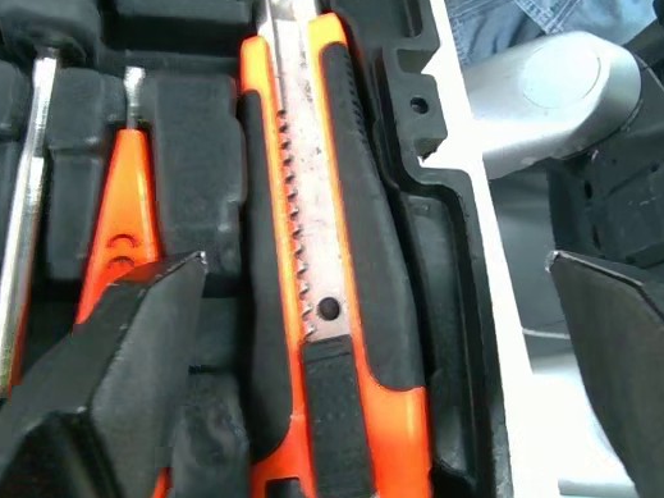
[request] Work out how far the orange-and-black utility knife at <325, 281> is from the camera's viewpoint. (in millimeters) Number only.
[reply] 111
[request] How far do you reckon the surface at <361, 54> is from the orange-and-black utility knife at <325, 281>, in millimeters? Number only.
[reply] 67
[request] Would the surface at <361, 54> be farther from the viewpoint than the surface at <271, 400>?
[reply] yes
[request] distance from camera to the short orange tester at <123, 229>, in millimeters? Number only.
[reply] 107
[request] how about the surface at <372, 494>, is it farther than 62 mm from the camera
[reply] yes
